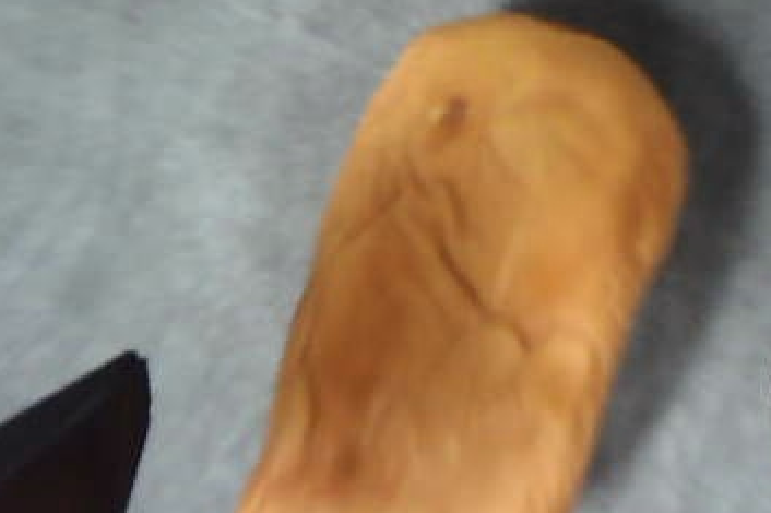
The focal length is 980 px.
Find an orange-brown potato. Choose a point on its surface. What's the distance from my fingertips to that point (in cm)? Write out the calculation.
Where the fingertips would meet: pixel (468, 381), depth ~ 12.3 cm
Orange-brown potato: pixel (499, 225), depth ~ 11.9 cm
Forward = object depth - fingertip depth = 11.9 - 12.3 = -0.4 cm
Right of the fingertips ~ 0.4 cm
Down from the fingertips ~ -2.0 cm
Total distance = sqrt(forward**2 + right**2 + down**2) = sqrt((-0.4)**2 + 0.4**2 + (-2.0)**2) = 2.1 cm
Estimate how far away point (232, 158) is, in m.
0.174
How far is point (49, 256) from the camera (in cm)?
18.5
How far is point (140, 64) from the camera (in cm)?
17.8
